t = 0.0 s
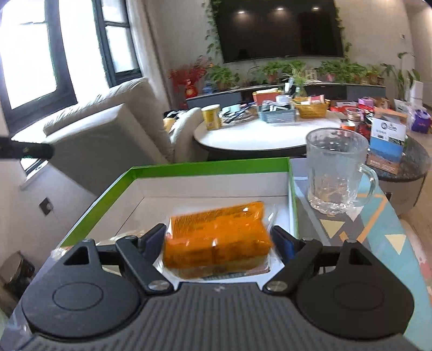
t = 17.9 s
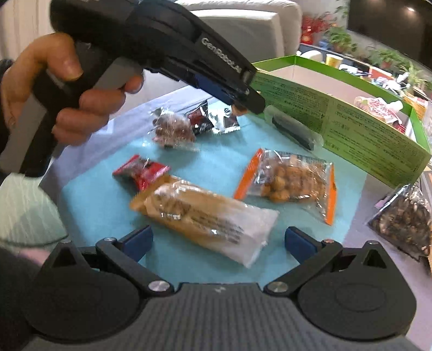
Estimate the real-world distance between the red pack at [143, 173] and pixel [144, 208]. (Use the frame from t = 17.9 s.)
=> 4.5cm
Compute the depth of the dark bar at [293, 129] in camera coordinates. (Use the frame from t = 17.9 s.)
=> 23.1cm
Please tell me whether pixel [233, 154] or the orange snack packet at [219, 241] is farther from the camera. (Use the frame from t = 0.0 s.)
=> pixel [233, 154]
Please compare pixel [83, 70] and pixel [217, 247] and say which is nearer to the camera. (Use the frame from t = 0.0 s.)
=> pixel [217, 247]
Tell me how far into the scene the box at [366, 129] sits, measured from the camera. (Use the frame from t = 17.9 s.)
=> 17.5cm
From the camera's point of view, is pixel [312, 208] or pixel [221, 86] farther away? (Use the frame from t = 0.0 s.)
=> pixel [221, 86]
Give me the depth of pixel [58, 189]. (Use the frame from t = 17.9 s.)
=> 19.0cm
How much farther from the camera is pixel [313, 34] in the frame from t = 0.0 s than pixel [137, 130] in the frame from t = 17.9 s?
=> 150.8cm
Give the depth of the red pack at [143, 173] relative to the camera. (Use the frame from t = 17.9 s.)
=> 18.9cm
